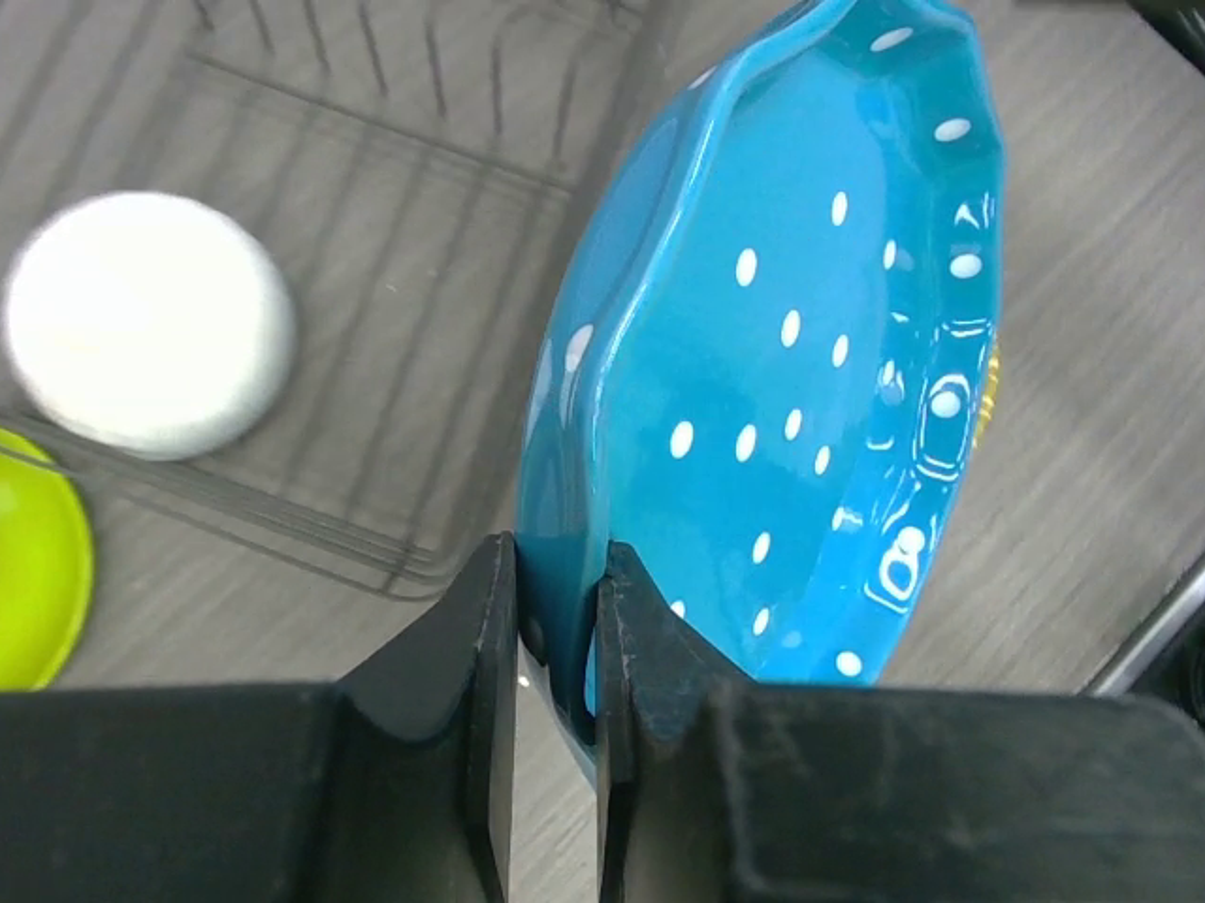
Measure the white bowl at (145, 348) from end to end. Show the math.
Real span ≈ 10.4 cm
Opposite edges: (102, 442), (194, 199)
Span in pixels = sqrt((194 - 102)^2 + (442 - 199)^2) = 260 px
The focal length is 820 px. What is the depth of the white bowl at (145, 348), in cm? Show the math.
Depth = focal length * real span / span in pixels = 820 * 10.4 / 260 = 32.8 cm
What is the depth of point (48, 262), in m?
0.308
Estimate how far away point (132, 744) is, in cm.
3.2
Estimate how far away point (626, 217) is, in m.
0.125
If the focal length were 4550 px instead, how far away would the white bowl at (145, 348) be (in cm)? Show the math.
Depth = focal length * real span / span in pixels = 4550 * 10.4 / 260 = 182.0 cm
